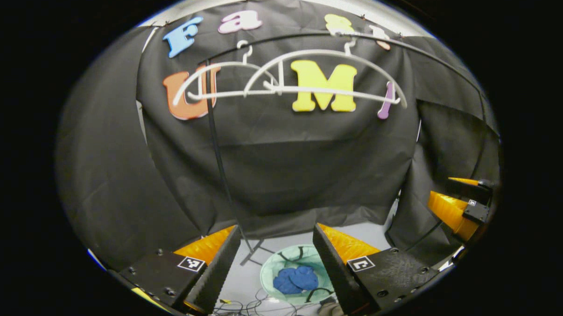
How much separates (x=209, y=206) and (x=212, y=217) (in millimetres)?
123

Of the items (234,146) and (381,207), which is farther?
(381,207)

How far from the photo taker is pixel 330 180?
0.850 metres

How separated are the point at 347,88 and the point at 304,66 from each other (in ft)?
0.757

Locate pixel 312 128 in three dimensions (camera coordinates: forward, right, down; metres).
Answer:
(0.678, 0.145, -0.158)

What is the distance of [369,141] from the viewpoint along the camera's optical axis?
0.739 metres

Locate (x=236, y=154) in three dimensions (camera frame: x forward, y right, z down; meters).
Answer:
(0.693, -0.213, -0.020)

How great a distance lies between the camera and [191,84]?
0.496 meters

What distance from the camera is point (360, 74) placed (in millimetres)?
544

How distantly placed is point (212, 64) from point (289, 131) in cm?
50.8

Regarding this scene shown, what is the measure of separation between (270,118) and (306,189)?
0.512m

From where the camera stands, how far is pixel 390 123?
66.3 centimetres

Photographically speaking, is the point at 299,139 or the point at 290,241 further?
the point at 290,241

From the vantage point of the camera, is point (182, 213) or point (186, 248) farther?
point (182, 213)

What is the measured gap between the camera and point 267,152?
707mm

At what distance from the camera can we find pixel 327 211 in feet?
3.333

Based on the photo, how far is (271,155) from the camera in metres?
0.721

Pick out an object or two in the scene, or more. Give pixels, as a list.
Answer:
- green hamper (270, 278)
